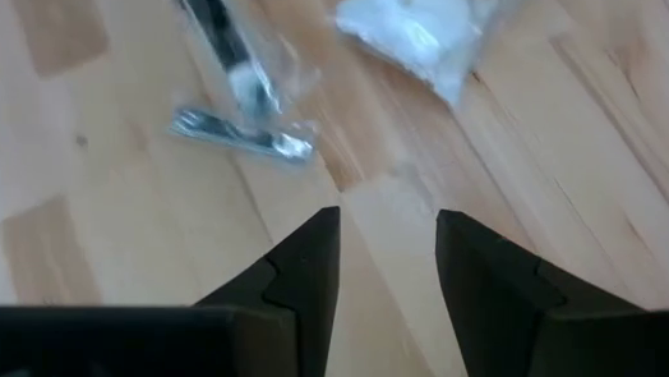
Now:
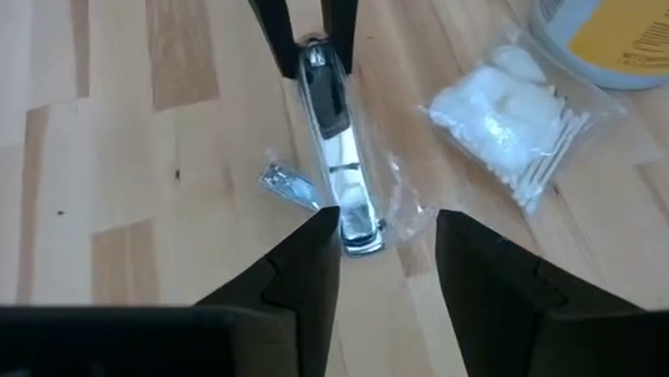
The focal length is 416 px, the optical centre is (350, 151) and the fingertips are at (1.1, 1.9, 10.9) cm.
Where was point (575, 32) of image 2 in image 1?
out of view
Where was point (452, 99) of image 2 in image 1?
[356, 2]
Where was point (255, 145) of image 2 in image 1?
[159, 92]
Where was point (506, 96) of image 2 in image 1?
out of view
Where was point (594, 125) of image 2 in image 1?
[503, 5]
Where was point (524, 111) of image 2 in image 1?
[431, 3]
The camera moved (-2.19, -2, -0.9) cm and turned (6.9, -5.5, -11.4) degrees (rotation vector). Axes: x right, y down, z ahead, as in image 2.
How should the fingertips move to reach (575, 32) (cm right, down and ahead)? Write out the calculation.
Match in image 1: out of view, so can't triangulate
Depth by eye ~ 24.9 cm
Right of the camera ~ 13.6 cm
Down from the camera ~ -7.2 cm
From the fingertips = (right, down, depth) - fingertips = (13.6, -7.2, 24.9) - (1.1, 1.9, 10.9) = (12.5, -9.1, 14.0) cm
Would closing now pinch that exact spot? no
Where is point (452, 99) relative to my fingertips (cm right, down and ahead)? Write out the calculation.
Match in image 1: (356, 2)
Lens distortion: small
Corrected for the turn = (356, 2) rotated by (-6.9, 5.5, 11.4) degrees = (419, 63)
Shift in y = 63 - 99 = -36 px
Pixels from centre = 63 - 151 = -88 px
Depth = (focal length * move down - pixels from centre * move ahead) / shift = (416 * (-2) - (-88) * (-0.9)) / (-36) = (-832 - 79.2) / (-36) = -911.2 / (-36) = 25.3 cm
Right of the camera = (x - centre x) * depth / focal length = (452 - 350) * 25.3 / 416 = 6.2 cm
Down from the camera = (y - centre y) * depth / focal length = (99 - 151) * 25.3 / 416 = -3.2 cm
From the fingertips = (right, down, depth) - fingertips = (6.2, -3.2, 25.3) - (1.1, 1.9, 10.9) = (5.1, -5.1, 14.4) cm
Would closing now pinch that exact spot? no
